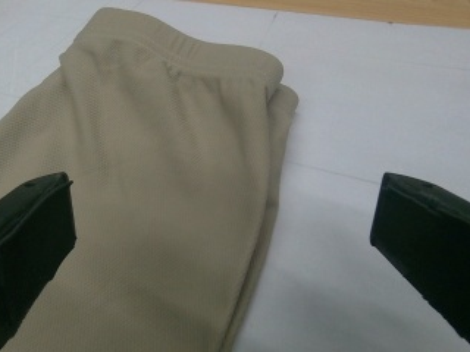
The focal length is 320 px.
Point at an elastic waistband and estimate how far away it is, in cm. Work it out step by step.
Position in the image: (221, 59)
Opposite edges: (89, 21), (281, 78)
Span in pixels = √((281 - 89)² + (78 - 21)²) = 200 px
True span ≈ 10.9 cm
Distance from the camera = focal length × true span / span in pixels = 320 × 10.9 / 200 = 17.4 cm
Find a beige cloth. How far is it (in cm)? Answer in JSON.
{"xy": [159, 113], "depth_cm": 15.3}
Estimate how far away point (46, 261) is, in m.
0.078
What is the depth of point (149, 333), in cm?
11.1
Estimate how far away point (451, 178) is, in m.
0.143
